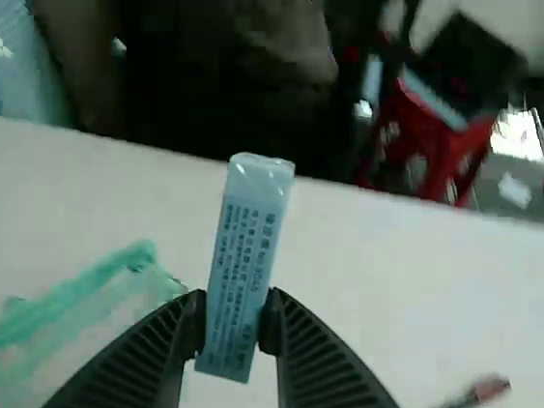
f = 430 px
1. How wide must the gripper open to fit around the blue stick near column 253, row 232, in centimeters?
Roughly 1.8 cm
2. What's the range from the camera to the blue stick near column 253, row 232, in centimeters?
Roughly 12.8 cm
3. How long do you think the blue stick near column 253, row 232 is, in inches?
Roughly 2.8 in
